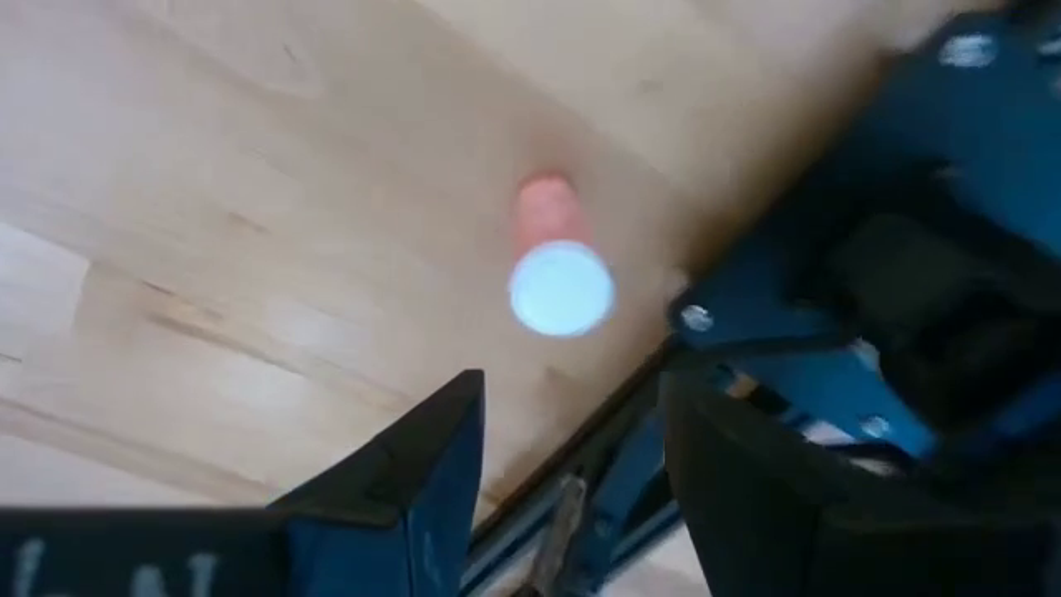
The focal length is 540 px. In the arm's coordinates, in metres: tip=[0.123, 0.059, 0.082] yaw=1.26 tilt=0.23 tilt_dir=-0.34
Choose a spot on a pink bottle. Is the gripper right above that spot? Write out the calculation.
Pink bottle: pixel (556, 264)
Where the gripper would land: (571, 294)
Offset right in the picture ≈ -0.005 m
Offset up in the picture ≈ 0.008 m
Picture right, in the arm's axes = (cos(yaw), sin(yaw)) = (cos(1.26), sin(1.26)) = (0.306, 0.952)
Picture up, in the arm's axes = (-sin(yaw), cos(yaw)) = (-0.952, 0.306)
Move = offset right × picture right + offset up × picture up = -0.005 × (0.306, 0.952) + 0.008 × (-0.952, 0.306) = (-0.009, -0.002) m
Target = tip + move = (0.123, 0.059) + (-0.009, -0.002) = (0.114, 0.057) m
Length of the move = √((-0.009)² + (-0.002)²) = 0.009 m
Lined up (within 0.02 m)? 0.009 < 0.02, so yes
